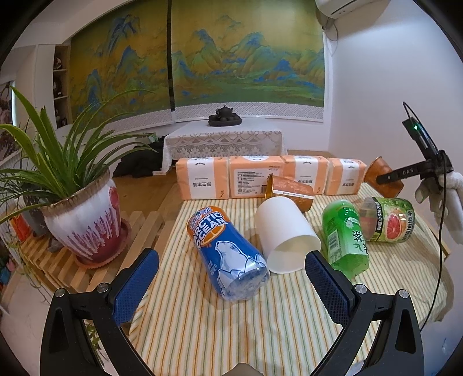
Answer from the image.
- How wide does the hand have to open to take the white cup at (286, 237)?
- It measures about 67 mm.
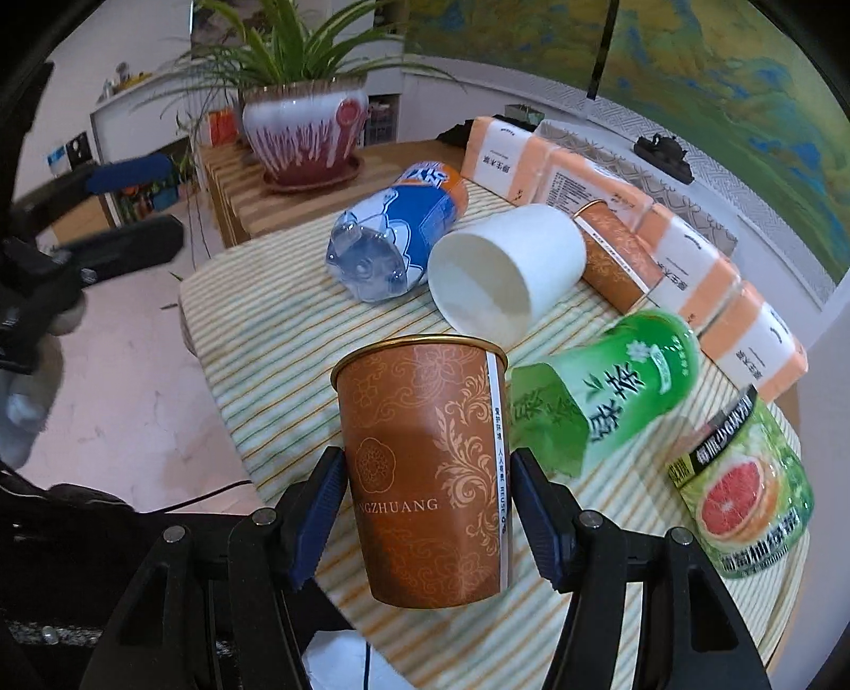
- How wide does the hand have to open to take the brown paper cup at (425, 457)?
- It measures about 53 mm.
